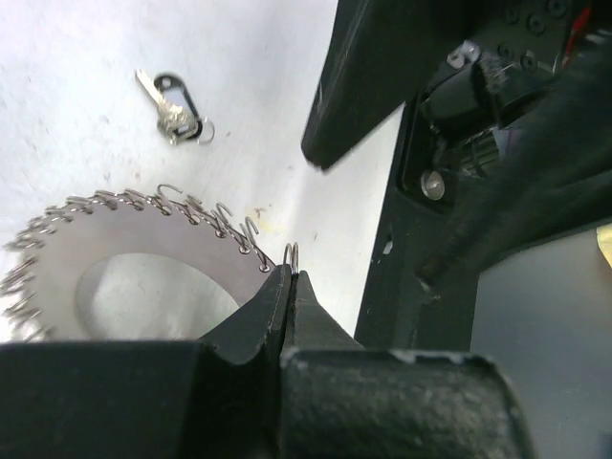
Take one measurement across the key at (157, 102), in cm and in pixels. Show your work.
Actual size ≈ 5.2 cm
Edge pixels: (135, 76), (188, 136)
Apparent size = √((188 - 135)² + (136 - 76)²) = 80 px
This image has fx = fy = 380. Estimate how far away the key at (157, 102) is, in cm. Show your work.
Distance = focal length · actual size / apparent size = 380 · 5.2 / 80 = 24.7 cm
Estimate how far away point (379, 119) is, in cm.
13.0
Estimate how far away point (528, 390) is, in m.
0.387
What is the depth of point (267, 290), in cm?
11.6
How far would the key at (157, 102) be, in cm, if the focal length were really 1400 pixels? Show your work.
Distance = focal length · actual size / apparent size = 1400 · 5.2 / 80 = 91.0 cm
